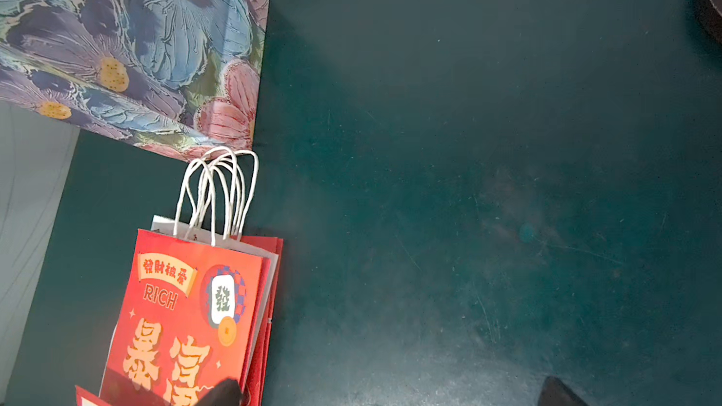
If the robot was trying to centre the red paper bag at (x=189, y=322), did its aim overshoot to the left?
no
Where should a highlight box go to cover the red paper bag at (x=189, y=322), left or right?
left
If something struck the floral bag at (x=108, y=28) on its left as seen in the photo, would the floral bag at (x=108, y=28) move toward the edge or the middle of the frame?
the middle
